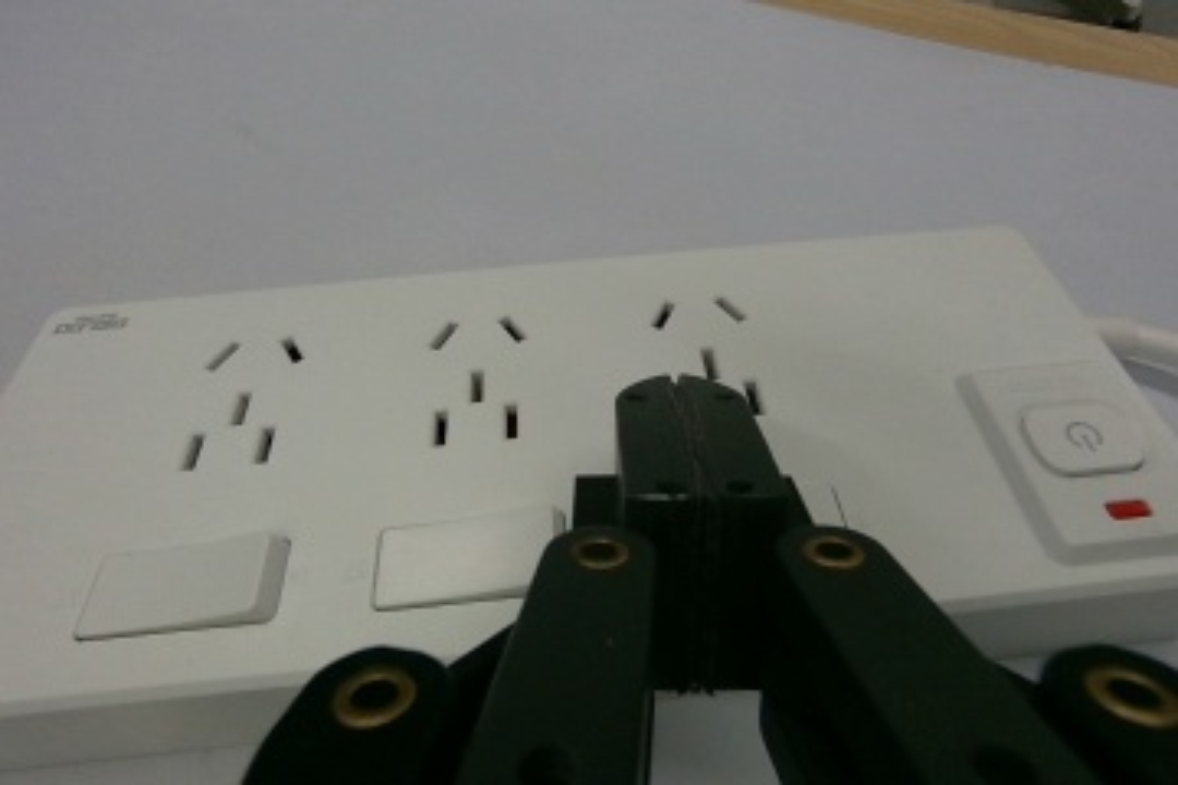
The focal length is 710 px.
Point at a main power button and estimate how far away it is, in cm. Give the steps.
Position in the image: (1084, 436)
Edge pixels: (1029, 439), (1143, 439)
Size in pixels = 1143 - 1029 = 114 px
Actual size ≈ 1.9 cm
Depth = focal length × actual size / size in pixels = 710 × 1.9 / 114 = 11.8 cm
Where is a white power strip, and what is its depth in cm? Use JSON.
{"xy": [260, 488], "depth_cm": 11.9}
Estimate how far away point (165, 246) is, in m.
0.200
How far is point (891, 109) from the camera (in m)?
0.236
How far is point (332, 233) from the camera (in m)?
0.202
